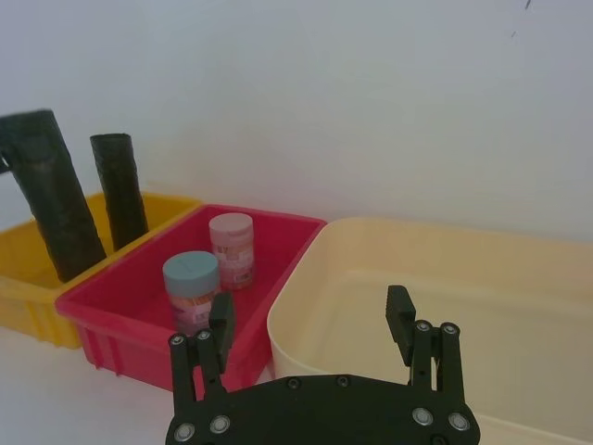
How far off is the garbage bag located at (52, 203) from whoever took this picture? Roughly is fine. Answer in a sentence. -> The camera sees the garbage bag located at (52, 203) at a depth of 34 centimeters.
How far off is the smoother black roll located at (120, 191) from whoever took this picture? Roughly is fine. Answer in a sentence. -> The camera sees the smoother black roll located at (120, 191) at a depth of 44 centimeters.
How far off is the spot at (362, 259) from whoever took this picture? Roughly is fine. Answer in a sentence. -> The camera sees the spot at (362, 259) at a depth of 45 centimeters.
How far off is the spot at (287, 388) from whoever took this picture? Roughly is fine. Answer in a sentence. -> The camera sees the spot at (287, 388) at a depth of 11 centimeters.
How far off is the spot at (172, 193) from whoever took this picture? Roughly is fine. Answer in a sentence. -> The camera sees the spot at (172, 193) at a depth of 58 centimeters.
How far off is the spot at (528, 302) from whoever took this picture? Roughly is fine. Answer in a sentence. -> The camera sees the spot at (528, 302) at a depth of 39 centimeters.
